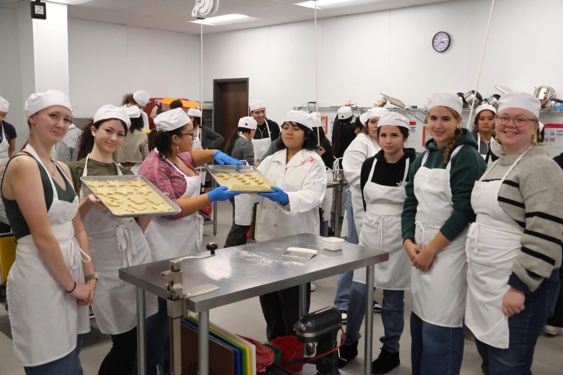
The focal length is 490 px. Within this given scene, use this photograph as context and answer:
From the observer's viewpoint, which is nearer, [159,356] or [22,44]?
[159,356]

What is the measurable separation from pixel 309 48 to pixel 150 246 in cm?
608

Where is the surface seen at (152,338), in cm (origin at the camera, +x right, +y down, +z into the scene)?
(-59, 69, 222)

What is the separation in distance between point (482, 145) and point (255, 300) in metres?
2.49

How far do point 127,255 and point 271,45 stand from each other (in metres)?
6.77

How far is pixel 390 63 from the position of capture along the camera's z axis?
6672 mm

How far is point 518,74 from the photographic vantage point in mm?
5547

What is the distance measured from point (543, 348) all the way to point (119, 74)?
7.66 m

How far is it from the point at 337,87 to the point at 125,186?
570cm

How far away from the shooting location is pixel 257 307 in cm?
355

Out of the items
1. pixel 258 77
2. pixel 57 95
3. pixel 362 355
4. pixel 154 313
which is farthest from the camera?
pixel 258 77

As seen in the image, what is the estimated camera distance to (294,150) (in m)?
2.76

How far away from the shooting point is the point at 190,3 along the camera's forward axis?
6.62m

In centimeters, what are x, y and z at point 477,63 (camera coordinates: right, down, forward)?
(235, -149, 586)

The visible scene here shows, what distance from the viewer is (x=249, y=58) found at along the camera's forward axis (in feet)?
28.3

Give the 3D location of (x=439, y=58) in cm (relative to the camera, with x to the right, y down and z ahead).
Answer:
(200, -164, 618)

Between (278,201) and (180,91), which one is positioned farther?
(180,91)

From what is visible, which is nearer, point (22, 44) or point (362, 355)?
point (362, 355)

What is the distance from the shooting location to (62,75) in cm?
680

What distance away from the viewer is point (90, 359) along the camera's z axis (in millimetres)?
2768

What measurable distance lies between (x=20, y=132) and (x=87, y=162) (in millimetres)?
5832

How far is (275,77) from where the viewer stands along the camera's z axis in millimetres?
8219

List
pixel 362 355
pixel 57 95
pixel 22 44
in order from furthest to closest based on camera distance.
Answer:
pixel 22 44
pixel 362 355
pixel 57 95
